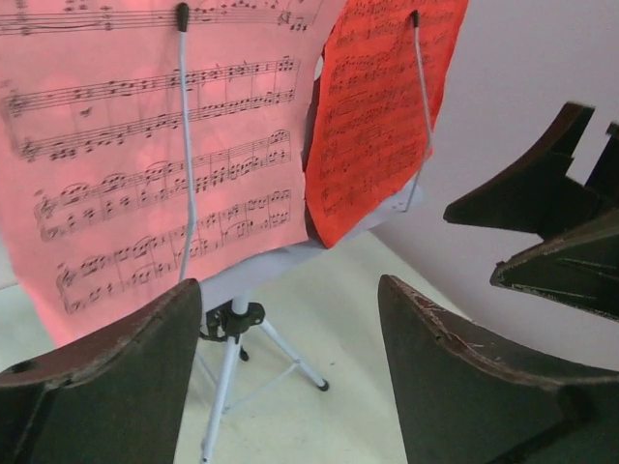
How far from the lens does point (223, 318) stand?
48.5cm

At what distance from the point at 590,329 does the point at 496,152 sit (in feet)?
1.273

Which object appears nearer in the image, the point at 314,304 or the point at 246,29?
the point at 246,29

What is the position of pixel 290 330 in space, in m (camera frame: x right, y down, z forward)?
(-0.039, 0.197, 0.834)

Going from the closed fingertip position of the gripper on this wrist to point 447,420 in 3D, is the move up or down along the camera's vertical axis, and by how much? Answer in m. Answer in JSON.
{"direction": "down", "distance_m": 0.019}

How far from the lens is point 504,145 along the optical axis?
84.5 centimetres

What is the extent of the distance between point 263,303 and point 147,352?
2.604 ft

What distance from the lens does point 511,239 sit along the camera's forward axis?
886 millimetres

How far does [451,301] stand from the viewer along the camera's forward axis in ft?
3.329

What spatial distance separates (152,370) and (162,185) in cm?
17.1

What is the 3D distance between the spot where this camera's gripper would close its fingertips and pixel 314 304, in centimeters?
76.4

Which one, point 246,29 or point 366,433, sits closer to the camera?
point 246,29

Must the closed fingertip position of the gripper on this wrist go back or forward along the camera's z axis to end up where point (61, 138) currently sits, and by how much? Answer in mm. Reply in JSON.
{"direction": "forward", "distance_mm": 41}

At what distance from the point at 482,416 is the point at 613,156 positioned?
0.951 feet

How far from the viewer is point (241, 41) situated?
0.769 feet

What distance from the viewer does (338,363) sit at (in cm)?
79.9

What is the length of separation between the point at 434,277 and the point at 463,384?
102.0cm

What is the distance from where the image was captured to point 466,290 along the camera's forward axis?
100.3cm

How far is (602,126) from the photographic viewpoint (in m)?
0.712

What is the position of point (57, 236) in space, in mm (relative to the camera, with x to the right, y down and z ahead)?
(-132, 2, 211)

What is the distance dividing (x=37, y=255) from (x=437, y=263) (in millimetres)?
960

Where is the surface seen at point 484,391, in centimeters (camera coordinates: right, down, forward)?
(2.8, 2.5, 6.7)

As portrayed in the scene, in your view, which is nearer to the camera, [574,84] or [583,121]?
[583,121]

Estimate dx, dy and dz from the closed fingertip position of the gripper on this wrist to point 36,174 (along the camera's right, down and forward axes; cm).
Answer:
(-12.1, -4.6, 4.0)

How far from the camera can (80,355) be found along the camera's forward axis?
0.249 ft

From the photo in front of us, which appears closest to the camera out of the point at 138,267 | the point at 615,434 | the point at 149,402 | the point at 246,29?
the point at 615,434

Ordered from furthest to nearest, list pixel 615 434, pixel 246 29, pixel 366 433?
1. pixel 366 433
2. pixel 246 29
3. pixel 615 434
